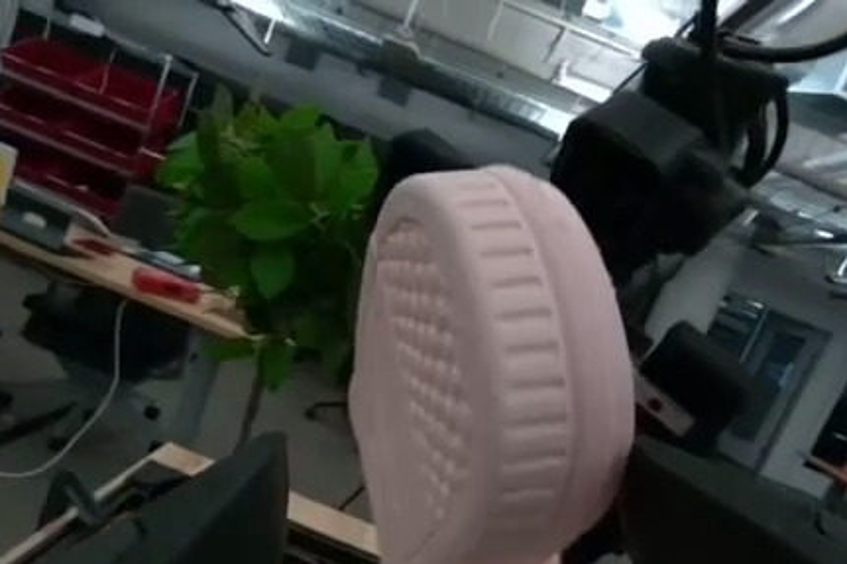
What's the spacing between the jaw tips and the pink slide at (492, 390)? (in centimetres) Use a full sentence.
The pink slide at (492, 390) sits 2.3 cm from the gripper's fingertips.
